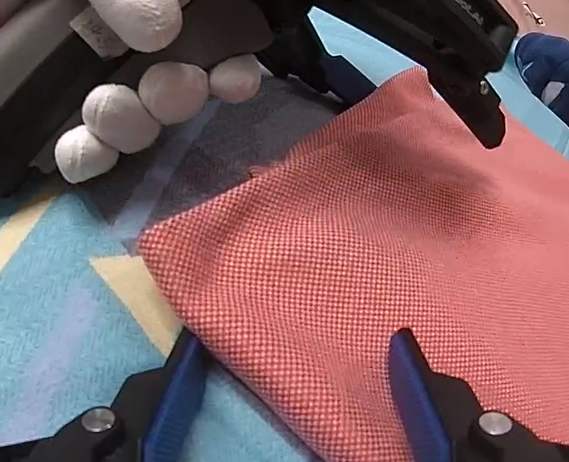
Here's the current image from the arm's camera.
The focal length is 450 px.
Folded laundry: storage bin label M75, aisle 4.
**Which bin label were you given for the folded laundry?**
The folded laundry goes in the bin labelled M75.

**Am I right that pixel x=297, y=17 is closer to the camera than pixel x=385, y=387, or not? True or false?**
false

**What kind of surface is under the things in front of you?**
A patterned, mostly light-blue cloth

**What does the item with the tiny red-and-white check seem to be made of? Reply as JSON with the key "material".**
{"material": "woven fabric"}

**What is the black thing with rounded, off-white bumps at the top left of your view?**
Part of another robot gripper or hand

